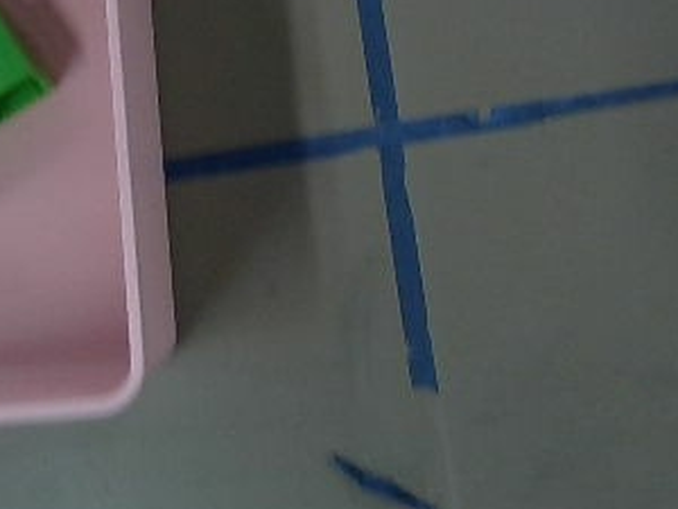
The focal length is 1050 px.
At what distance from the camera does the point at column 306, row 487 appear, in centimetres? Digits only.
42.4

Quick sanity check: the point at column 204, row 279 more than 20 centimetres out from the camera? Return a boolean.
true

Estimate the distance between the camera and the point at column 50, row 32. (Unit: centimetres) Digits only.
43.2

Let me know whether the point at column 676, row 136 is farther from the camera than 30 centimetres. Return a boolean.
true

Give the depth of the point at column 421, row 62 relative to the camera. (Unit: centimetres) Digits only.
42.7

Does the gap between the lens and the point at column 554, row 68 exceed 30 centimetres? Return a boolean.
true

